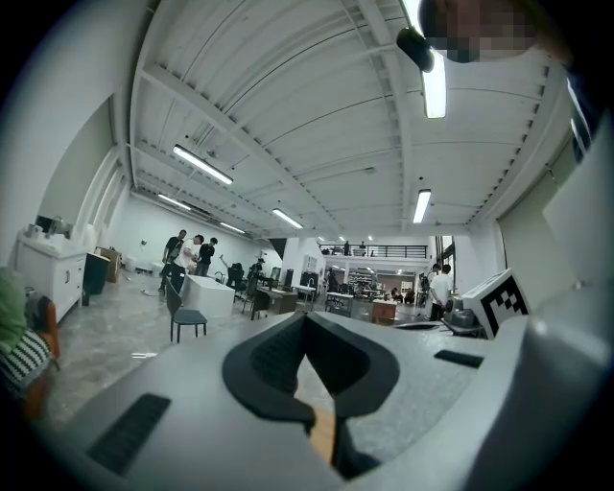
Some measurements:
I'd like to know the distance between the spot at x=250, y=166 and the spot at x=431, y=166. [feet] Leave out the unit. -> 9.9
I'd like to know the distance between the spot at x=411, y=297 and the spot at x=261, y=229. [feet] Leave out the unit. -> 19.4
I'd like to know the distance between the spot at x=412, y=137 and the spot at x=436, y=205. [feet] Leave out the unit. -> 6.3
